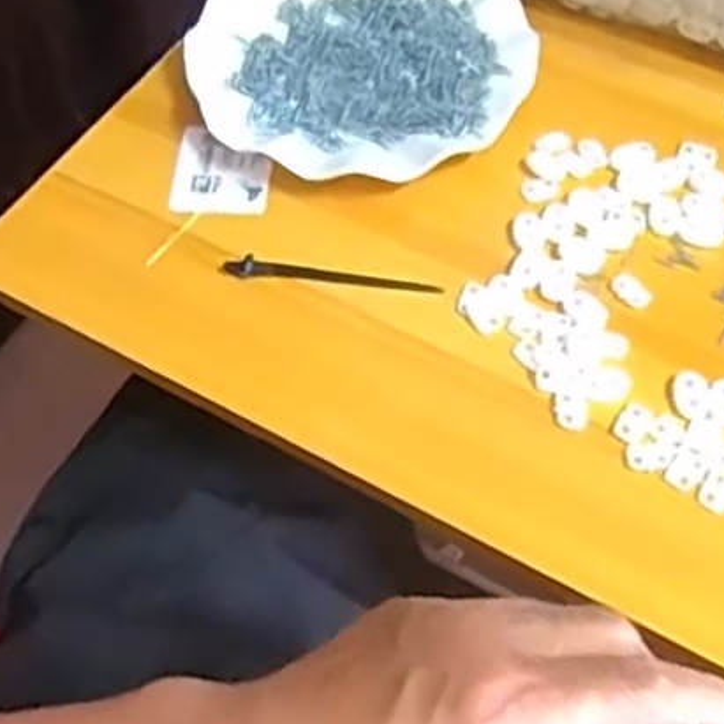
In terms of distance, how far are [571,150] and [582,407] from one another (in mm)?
156

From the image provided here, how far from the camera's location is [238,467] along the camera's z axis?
0.551 m

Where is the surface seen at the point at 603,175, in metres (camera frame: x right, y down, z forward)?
(0.125, -0.096, 0.551)

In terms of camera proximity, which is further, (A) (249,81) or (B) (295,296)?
(A) (249,81)

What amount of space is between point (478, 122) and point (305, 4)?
138mm

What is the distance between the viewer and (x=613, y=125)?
0.567 meters

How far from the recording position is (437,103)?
564 mm

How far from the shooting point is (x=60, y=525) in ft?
1.784

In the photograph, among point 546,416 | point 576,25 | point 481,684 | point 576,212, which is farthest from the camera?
point 576,25

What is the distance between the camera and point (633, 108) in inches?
22.63

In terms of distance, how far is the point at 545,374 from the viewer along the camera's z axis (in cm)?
48.5

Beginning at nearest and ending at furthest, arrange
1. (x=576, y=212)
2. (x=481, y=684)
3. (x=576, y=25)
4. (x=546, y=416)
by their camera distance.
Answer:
1. (x=481, y=684)
2. (x=546, y=416)
3. (x=576, y=212)
4. (x=576, y=25)

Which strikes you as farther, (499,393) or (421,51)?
(421,51)

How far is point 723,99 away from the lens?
1.903 feet

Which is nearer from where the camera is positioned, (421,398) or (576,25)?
(421,398)

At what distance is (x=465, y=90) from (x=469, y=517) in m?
0.232

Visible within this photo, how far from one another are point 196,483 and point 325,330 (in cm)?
11.2

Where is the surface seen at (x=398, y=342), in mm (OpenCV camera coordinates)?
(17, -9, 500)

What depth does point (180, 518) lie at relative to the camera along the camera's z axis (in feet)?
1.776

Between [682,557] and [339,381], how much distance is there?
168 millimetres

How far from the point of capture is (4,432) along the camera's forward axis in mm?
1033

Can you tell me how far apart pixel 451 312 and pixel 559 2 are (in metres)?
0.225

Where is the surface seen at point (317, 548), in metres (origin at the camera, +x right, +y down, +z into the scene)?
(-0.022, 0.092, 0.532)
